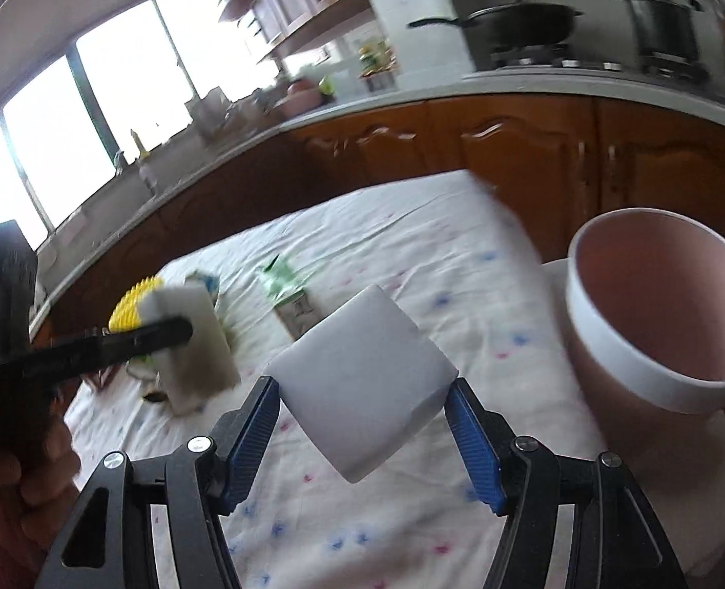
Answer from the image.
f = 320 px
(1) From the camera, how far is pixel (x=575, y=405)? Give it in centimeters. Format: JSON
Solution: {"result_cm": 14.2}
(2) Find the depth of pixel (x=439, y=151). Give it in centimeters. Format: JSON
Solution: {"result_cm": 80.8}
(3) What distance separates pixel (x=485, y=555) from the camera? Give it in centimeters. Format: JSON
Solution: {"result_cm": 10.1}
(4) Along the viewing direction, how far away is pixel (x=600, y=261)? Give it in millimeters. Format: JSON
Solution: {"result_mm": 232}
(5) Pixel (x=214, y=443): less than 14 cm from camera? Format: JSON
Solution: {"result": true}
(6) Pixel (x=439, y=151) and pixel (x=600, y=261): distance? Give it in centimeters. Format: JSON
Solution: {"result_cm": 68.4}
